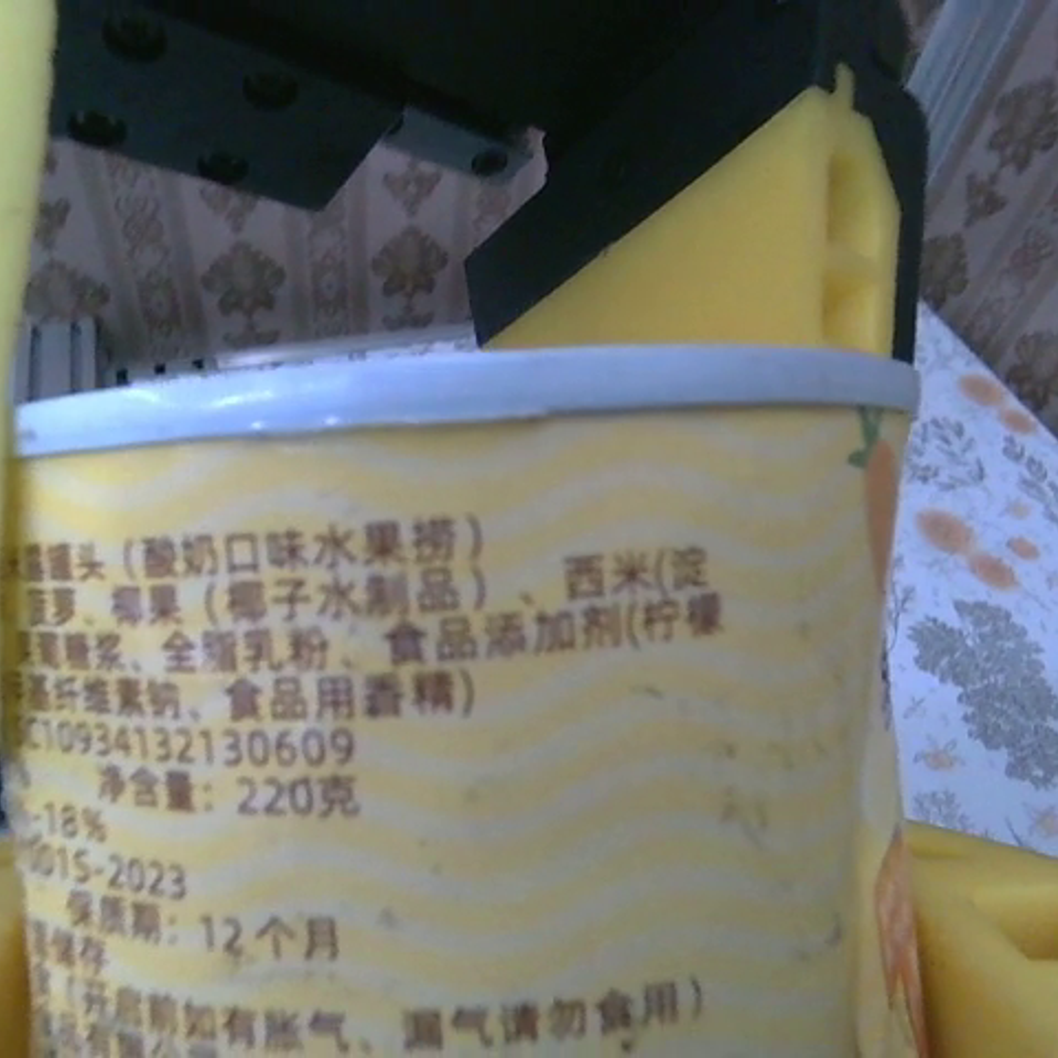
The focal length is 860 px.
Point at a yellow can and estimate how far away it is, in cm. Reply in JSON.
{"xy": [441, 682], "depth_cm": 5.0}
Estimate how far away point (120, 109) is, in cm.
10.6
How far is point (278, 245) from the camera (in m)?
0.698
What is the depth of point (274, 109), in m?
0.109
